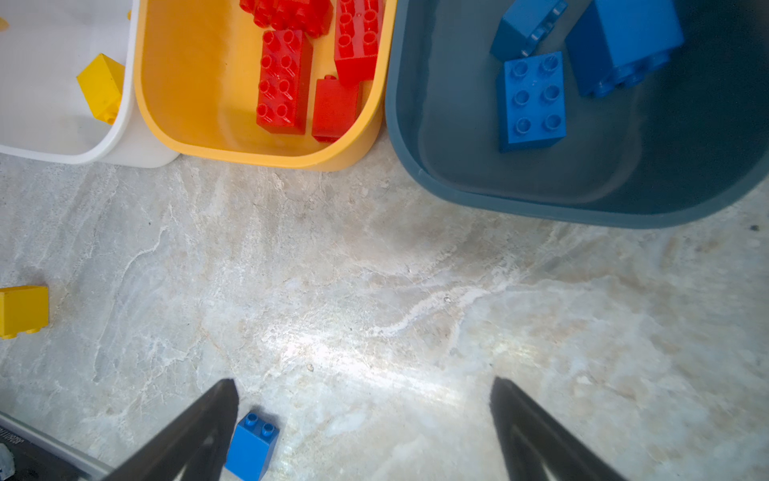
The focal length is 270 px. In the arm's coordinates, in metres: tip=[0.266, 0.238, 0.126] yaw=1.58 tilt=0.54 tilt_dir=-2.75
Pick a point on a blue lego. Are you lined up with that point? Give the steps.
Blue lego: pixel (623, 37)
Where the gripper would land: (396, 315)
Gap right in the image ≈ 0.125 m
Gap up in the image ≈ 0.151 m
Image right, in the arm's axes = (cos(yaw), sin(yaw)) = (cos(1.58), sin(1.58)) = (-0.009, 1.000)
Image up, in the arm's axes = (-sin(yaw), cos(yaw)) = (-1.000, -0.009)
Move = gap right * image right + gap up * image up = 0.125 * (-0.009, 1.000) + 0.151 * (-1.000, -0.009) = (-0.152, 0.124) m
Goal = tip + move = (0.266, 0.238) + (-0.152, 0.124) = (0.114, 0.362) m
Length of the move = sqrt((-0.152)^2 + 0.124^2) = 0.196 m
Lined up (within 0.02 m)? 0.196 >= 0.02, so no
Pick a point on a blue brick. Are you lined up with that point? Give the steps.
Blue brick: pixel (527, 22)
Where the gripper would land: (396, 315)
Gap right in the image ≈ 0.080 m
Gap up in the image ≈ 0.166 m
Image right, in the arm's axes = (cos(yaw), sin(yaw)) = (cos(1.58), sin(1.58)) = (-0.009, 1.000)
Image up, in the arm's axes = (-sin(yaw), cos(yaw)) = (-1.000, -0.009)
Move = gap right * image right + gap up * image up = 0.080 * (-0.009, 1.000) + 0.166 * (-1.000, -0.009) = (-0.167, 0.079) m
Goal = tip + move = (0.266, 0.238) + (-0.167, 0.079) = (0.099, 0.317) m
Length of the move = sqrt((-0.167)^2 + 0.079^2) = 0.185 m
Lined up (within 0.02 m)? 0.185 >= 0.02, so no
